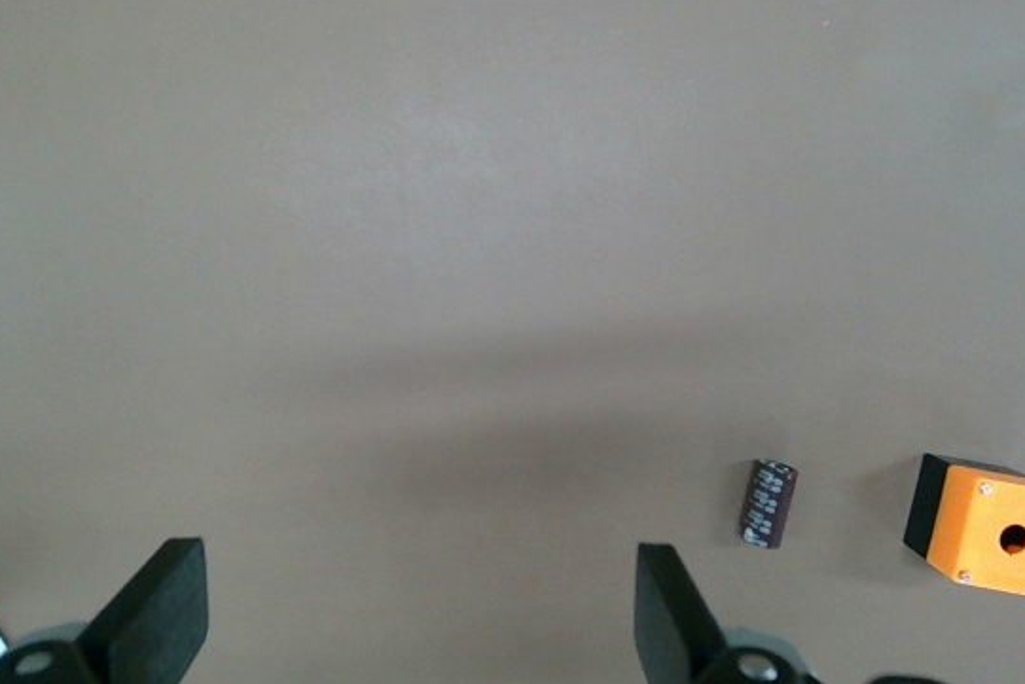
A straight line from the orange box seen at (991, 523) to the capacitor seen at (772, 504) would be 149 mm long.
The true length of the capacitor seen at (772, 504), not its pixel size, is 67 mm.
